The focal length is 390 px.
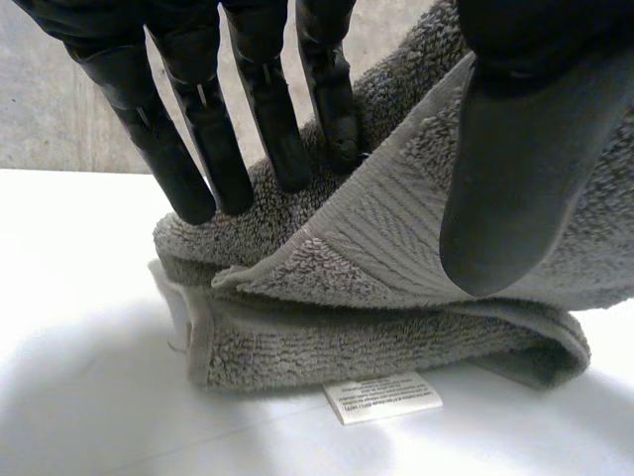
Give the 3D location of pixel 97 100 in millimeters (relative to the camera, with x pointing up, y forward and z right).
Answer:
(195, 534, -305)

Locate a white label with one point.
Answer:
(381, 398)

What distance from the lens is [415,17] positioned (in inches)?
29.72

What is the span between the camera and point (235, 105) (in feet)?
2.08

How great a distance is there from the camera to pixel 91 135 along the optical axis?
0.54 m

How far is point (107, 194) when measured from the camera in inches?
17.96

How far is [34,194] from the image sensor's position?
0.42m

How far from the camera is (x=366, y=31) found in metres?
0.71

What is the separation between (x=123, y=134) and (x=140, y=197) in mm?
160

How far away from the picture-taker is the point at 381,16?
0.72m

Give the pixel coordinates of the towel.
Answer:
(376,249)

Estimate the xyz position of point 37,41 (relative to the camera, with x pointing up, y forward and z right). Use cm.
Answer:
(25.0, 48.2, -35.1)

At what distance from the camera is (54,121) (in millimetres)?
517

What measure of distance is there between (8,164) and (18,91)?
0.307 feet

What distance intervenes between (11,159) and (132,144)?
14.8cm
